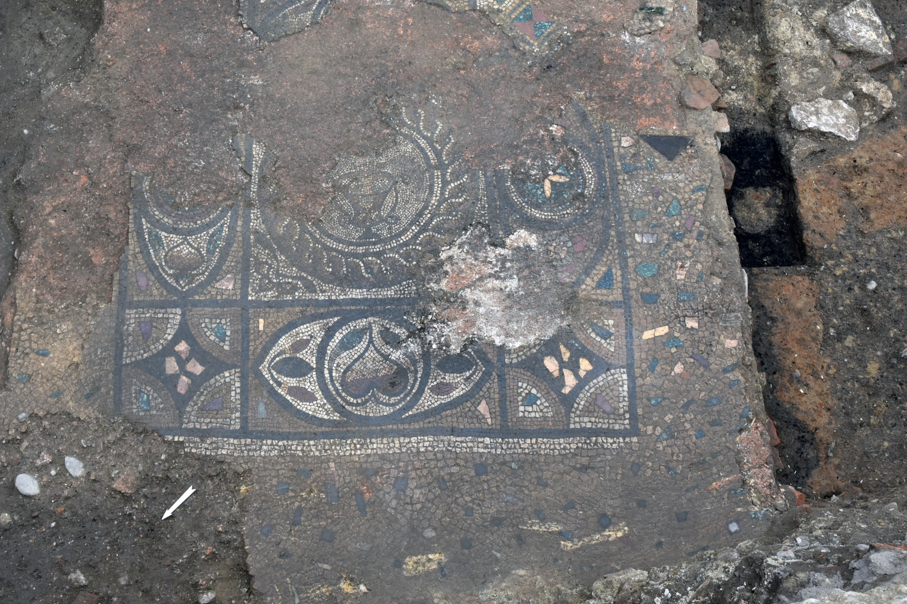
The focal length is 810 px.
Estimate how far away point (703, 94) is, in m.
3.21
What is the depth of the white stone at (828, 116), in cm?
346.7
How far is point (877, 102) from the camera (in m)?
3.48
